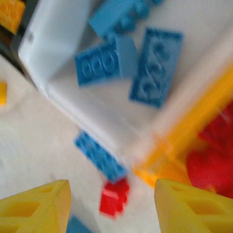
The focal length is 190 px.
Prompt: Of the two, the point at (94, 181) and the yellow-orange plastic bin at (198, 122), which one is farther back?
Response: the point at (94, 181)

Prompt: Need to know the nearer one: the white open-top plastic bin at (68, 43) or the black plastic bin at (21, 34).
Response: the black plastic bin

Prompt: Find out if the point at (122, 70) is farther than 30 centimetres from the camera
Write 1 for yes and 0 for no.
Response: 0

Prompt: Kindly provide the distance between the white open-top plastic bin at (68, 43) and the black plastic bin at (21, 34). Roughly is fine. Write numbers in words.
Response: four centimetres

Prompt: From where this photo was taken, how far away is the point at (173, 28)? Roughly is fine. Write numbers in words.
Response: seventeen centimetres

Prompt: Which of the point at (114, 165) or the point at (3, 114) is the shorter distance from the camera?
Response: the point at (114, 165)

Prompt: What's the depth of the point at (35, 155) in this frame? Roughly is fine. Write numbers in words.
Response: twenty-six centimetres

